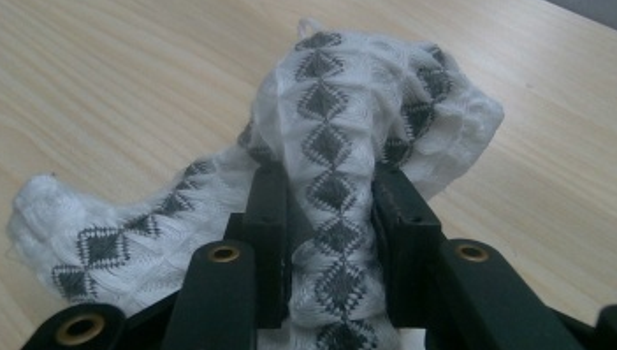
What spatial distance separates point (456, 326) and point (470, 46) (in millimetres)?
235

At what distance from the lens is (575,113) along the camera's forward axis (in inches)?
9.02

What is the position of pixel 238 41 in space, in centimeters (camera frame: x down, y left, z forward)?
(-8.1, 4.3, 22.8)

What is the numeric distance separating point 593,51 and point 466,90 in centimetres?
23.2

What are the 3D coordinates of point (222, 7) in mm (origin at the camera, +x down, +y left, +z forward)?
(-110, 57, 247)

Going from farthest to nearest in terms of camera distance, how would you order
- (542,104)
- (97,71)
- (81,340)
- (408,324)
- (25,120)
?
(542,104) > (97,71) > (25,120) > (408,324) > (81,340)

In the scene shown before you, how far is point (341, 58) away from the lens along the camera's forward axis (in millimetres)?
91

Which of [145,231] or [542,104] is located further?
[542,104]

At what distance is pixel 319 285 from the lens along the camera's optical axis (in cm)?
7.8

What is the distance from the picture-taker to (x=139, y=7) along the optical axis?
0.236m

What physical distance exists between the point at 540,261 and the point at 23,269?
209mm

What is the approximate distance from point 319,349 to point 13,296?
0.403 ft

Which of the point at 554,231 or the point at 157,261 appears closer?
the point at 157,261

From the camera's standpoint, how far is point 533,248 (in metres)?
0.173

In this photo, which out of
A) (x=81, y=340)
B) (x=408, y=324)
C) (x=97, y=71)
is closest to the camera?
(x=81, y=340)

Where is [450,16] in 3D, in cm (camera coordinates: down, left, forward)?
(-11.2, -10.1, 27.3)

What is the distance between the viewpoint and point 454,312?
0.206ft

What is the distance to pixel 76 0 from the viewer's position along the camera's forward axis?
0.232 metres

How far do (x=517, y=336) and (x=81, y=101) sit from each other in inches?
8.08

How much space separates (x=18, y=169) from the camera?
161mm

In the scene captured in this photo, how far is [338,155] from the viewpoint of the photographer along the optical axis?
3.35 inches

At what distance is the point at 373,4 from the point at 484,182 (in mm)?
153

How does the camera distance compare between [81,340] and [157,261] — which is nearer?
[81,340]
